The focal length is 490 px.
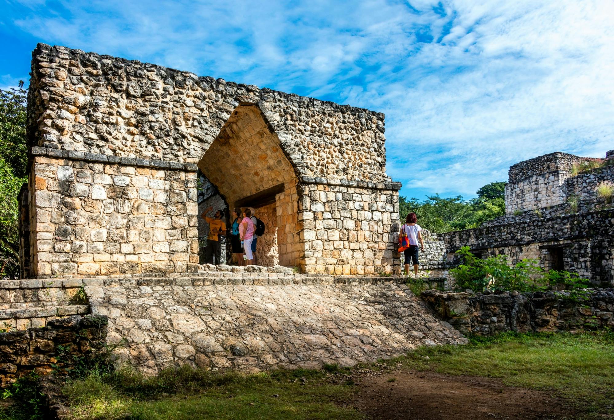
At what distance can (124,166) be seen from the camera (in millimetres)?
8336

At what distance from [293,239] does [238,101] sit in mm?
3054

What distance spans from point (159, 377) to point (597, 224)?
1552 centimetres

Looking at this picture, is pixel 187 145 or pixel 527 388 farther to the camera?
pixel 187 145

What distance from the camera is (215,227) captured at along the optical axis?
37.5ft

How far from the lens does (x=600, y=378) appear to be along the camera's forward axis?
5477 millimetres

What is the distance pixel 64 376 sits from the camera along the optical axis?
191 inches

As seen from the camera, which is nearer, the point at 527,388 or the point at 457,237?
the point at 527,388

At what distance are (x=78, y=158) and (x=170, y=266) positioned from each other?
2.31 meters

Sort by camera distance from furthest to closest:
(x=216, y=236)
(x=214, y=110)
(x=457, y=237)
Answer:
(x=457, y=237) > (x=216, y=236) > (x=214, y=110)

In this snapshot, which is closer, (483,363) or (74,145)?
(483,363)

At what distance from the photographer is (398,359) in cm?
653

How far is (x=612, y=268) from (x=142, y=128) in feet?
47.7

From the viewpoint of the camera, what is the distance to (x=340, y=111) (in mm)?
11062

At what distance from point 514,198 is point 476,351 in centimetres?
2347

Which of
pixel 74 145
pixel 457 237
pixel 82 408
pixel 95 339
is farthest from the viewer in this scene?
pixel 457 237

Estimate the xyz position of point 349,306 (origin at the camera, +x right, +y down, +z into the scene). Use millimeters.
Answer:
(700, 1596, 8102)

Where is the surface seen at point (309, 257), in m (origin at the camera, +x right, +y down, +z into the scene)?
(0.05, 0.96, 9.95)

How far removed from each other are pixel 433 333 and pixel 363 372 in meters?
2.20

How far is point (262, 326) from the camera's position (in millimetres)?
6547

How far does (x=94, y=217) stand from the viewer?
794cm

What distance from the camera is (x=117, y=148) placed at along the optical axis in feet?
27.5

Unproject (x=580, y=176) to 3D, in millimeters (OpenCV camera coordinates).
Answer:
(14078, -1714, 25219)
